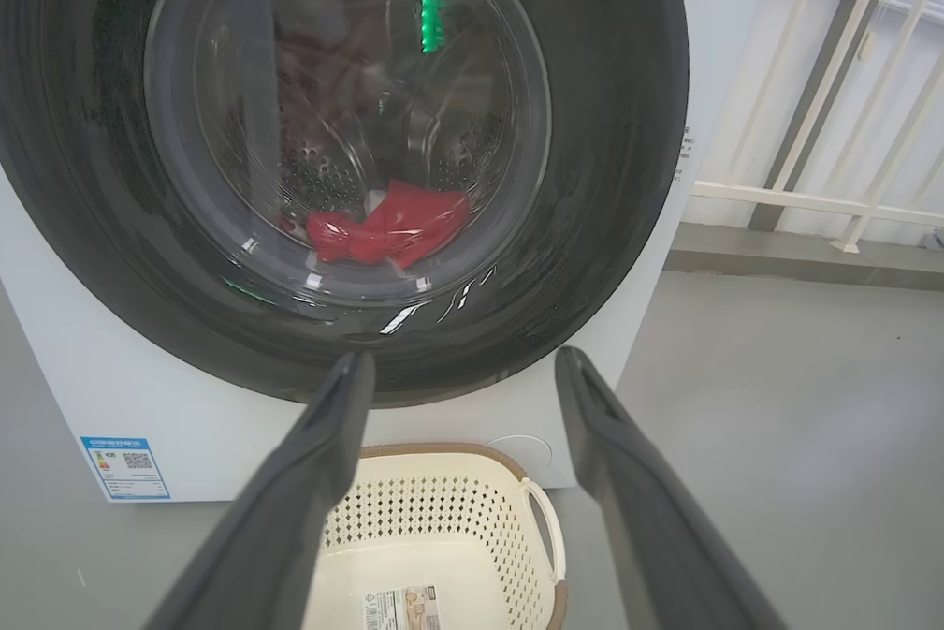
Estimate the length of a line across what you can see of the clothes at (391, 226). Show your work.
Real size: about 7.3 cm
Edge pixels: (381, 201), (408, 265)
Size in pixels = sqrt((408 - 381)^2 + (265 - 201)^2) = 69 px
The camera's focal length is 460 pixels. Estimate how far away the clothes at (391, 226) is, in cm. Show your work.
Distance = focal length * real size / size in pixels = 460 * 7.3 / 69 = 48.7 cm
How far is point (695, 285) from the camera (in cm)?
135.1
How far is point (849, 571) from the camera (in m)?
0.655
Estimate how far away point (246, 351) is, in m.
0.427
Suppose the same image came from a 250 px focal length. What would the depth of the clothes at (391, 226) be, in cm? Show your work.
Distance = focal length * real size / size in pixels = 250 * 7.3 / 69 = 26.4 cm
